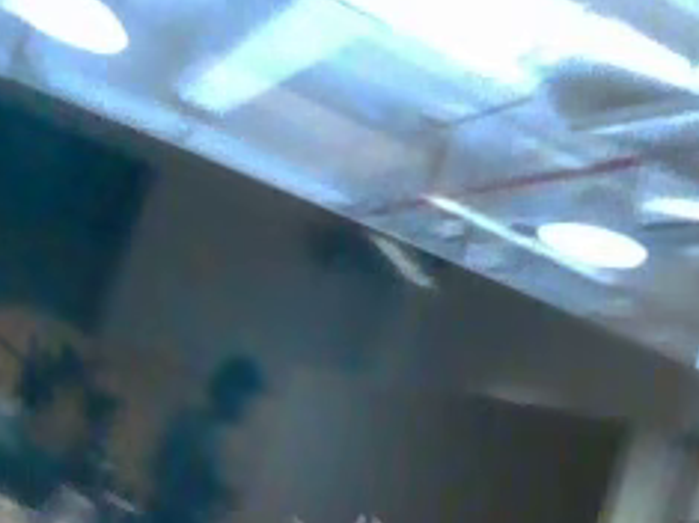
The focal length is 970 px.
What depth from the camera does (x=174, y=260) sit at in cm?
93.2

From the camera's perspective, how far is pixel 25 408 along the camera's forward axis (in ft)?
2.83

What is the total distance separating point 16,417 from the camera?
860 millimetres

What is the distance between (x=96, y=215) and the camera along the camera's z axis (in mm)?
904

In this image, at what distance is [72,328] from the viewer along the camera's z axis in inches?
34.99
